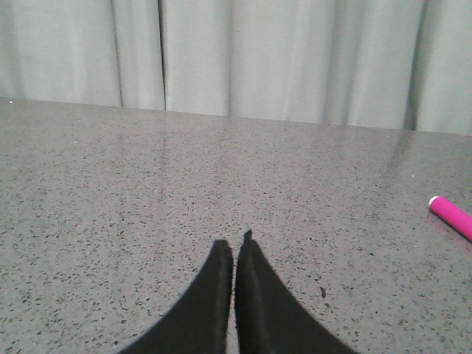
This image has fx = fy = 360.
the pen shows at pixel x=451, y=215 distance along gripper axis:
18.4 centimeters
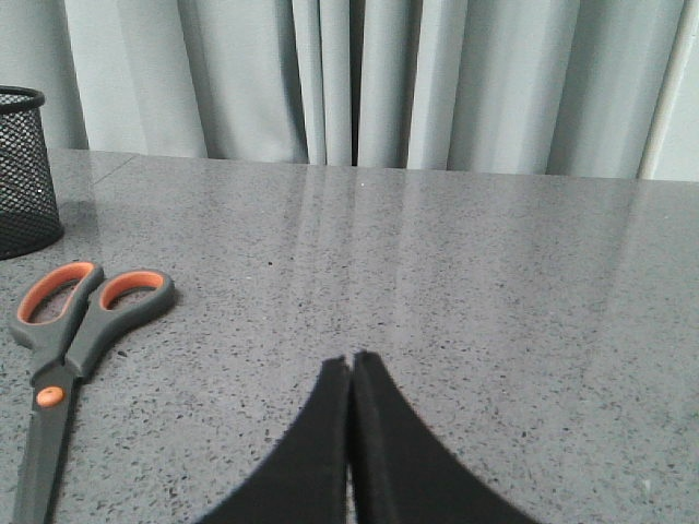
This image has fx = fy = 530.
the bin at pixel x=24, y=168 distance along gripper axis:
25.0 centimeters
